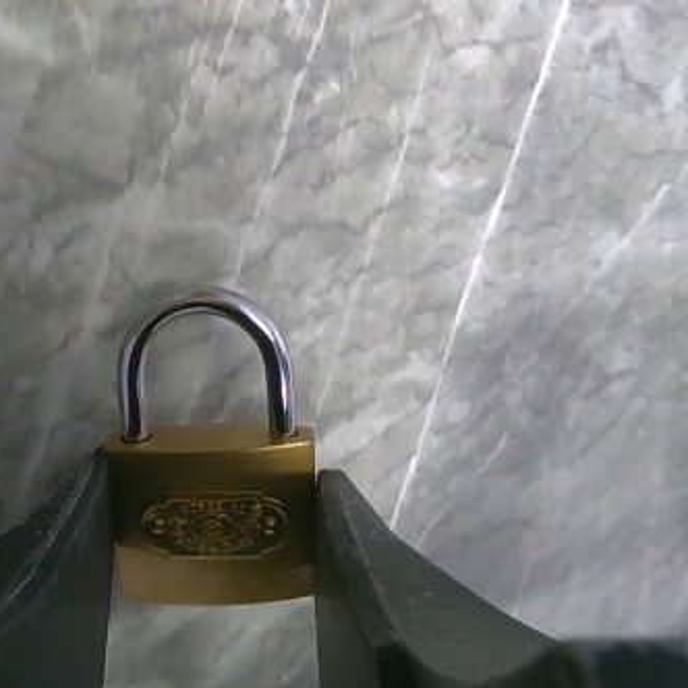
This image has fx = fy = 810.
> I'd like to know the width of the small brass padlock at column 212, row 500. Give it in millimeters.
Roughly 36 mm.
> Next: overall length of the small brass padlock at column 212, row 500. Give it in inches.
It's 2.3 in long.
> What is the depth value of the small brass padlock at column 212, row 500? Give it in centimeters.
Somewhere near 14.3 cm.
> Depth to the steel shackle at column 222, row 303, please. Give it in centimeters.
The steel shackle at column 222, row 303 sits about 14.0 cm away.
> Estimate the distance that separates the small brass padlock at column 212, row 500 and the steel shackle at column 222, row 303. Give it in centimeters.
~3.4 cm
